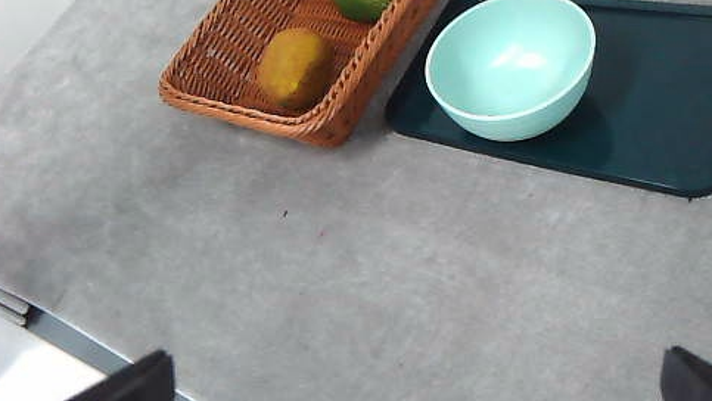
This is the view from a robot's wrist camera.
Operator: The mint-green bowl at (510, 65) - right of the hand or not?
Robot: Yep.
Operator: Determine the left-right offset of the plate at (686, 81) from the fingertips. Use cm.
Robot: Right: 19 cm.
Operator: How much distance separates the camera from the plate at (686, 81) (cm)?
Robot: 47 cm.
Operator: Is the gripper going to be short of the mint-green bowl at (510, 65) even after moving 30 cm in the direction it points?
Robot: Yep.
